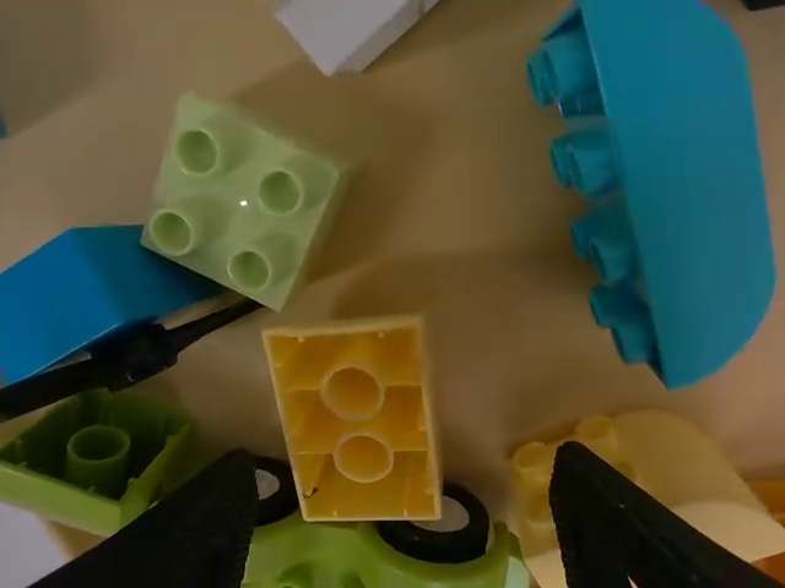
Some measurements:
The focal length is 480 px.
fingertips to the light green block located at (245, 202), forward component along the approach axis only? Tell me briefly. Looks like 18 millimeters.
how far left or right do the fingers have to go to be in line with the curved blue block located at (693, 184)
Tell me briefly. Best guess: 43 millimeters right.
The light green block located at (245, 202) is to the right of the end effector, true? nope
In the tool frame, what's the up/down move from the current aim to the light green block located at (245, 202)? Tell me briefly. Moving 50 millimeters up aligns it.
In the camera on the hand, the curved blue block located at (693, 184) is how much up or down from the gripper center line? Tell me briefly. Estimate: 57 millimeters up.
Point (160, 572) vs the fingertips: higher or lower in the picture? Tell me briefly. Point (160, 572) is lower in the picture.
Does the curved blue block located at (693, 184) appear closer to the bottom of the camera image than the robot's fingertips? Nope.
